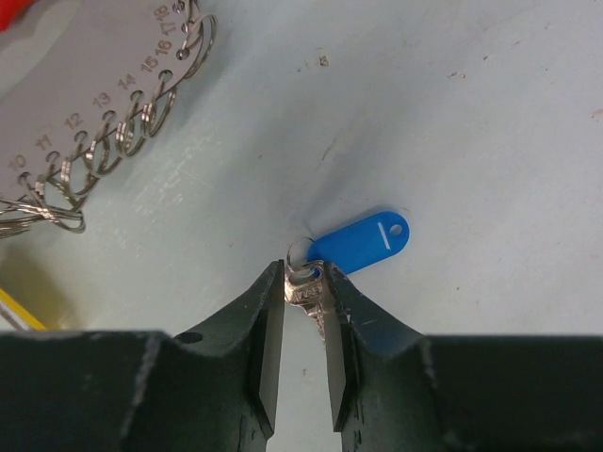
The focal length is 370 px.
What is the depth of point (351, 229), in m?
0.17
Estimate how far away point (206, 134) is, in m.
0.15
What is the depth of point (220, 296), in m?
0.17
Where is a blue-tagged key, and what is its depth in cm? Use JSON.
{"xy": [380, 235], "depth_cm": 16.7}
